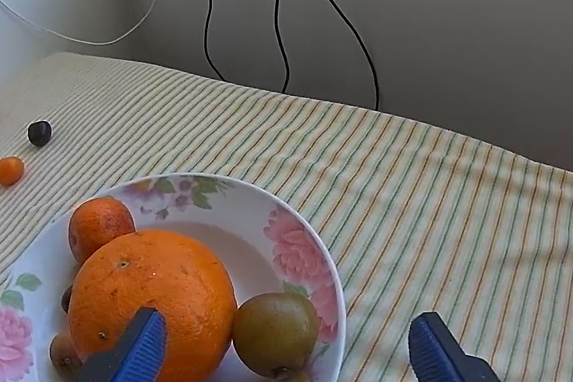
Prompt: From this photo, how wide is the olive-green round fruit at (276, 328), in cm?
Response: 3.1

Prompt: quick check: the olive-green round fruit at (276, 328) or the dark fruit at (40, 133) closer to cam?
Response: olive-green round fruit

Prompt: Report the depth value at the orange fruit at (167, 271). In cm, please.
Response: 14.1

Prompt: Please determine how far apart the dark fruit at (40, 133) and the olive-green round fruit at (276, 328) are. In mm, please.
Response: 303

